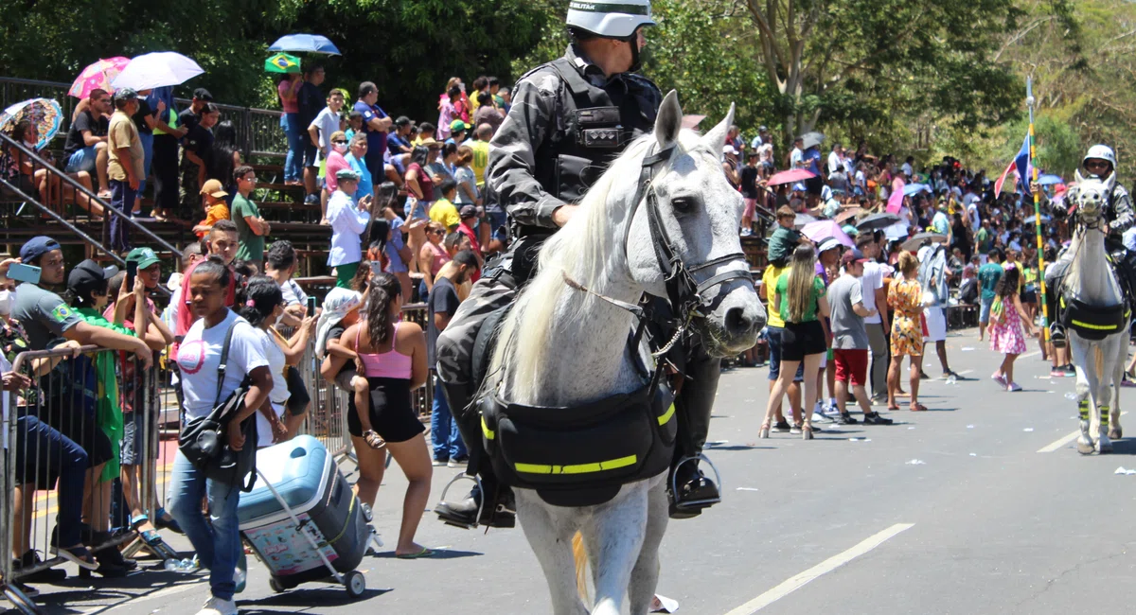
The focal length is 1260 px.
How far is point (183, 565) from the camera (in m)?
8.35
